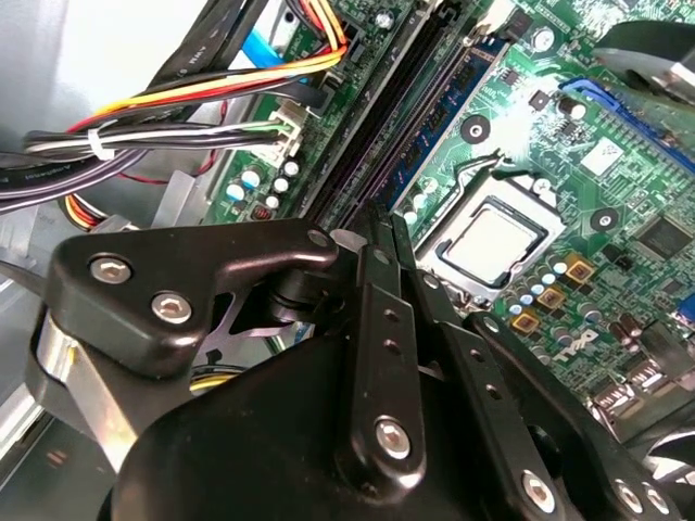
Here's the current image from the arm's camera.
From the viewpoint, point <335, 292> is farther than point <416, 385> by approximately 3.9 cm.
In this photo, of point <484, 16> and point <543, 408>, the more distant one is point <484, 16>.
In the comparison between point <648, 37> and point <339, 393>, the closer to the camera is point <339, 393>.
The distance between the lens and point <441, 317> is 11.3 cm.
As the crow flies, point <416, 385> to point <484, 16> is 12.3 cm.
